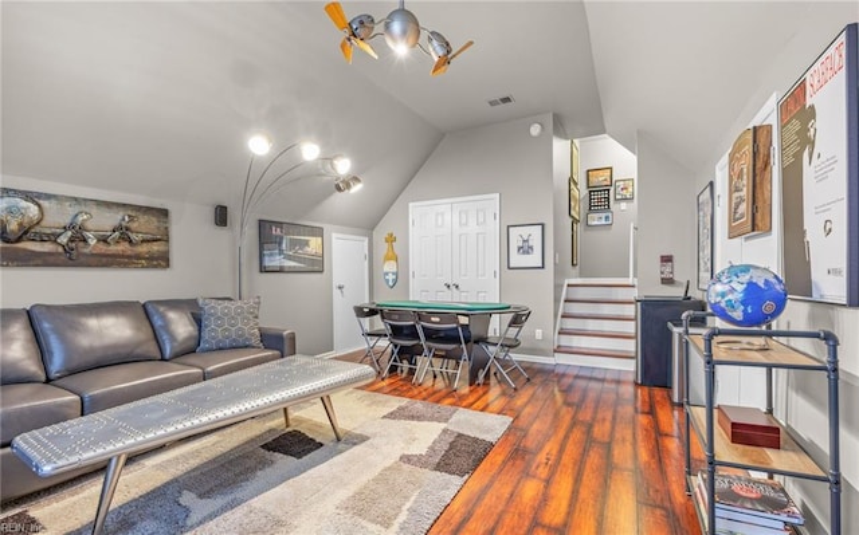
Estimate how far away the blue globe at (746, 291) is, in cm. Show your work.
Edge pixels: (706, 295), (787, 295)
Real size ~ 29.1 cm
Size in the image = 787 - 706 = 81 px
Focal length ~ 380 px
Depth = focal length * real size / size in the image = 380 * 29.1 / 81 = 136.5 cm
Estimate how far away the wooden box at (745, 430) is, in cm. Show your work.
Edge pixels: (718, 423), (780, 430)
Real size ~ 25.4 cm
Size in the image = sqrt((780 - 718)**2 + (430 - 423)**2) = 62 px
Depth = focal length * real size / size in the image = 380 * 25.4 / 62 = 155.7 cm
